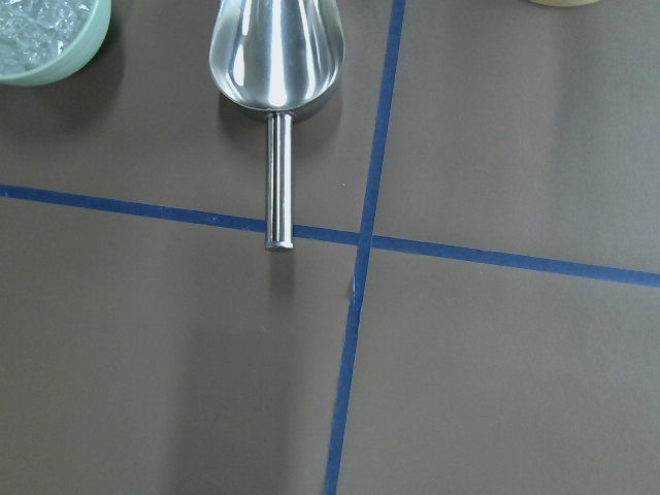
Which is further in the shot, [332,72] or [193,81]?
[193,81]

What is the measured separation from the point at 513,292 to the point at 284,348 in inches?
7.01

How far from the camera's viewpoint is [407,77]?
37.4cm

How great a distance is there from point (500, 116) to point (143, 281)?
0.30 meters

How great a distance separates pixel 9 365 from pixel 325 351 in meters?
0.24

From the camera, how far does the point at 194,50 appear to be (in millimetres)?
381

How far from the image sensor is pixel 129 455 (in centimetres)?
36.0

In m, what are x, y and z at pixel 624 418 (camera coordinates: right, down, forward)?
(0.216, 0.127, 0.351)

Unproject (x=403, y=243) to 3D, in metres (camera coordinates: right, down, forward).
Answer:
(0.055, -0.002, 0.365)

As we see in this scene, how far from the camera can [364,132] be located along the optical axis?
372mm

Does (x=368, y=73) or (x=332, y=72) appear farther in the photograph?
(x=368, y=73)

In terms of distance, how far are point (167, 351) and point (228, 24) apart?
249mm

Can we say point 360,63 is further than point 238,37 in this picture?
Yes

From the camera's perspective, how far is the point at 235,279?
0.37m

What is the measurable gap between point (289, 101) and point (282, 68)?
2.6cm

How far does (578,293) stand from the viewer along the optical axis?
35.8 cm

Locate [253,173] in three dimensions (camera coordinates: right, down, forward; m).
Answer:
(-0.061, -0.056, 0.372)

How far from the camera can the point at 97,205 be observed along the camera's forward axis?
37.5 cm

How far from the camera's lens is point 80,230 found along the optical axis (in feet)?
1.23

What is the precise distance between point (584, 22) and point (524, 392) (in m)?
0.29

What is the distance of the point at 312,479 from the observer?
355mm
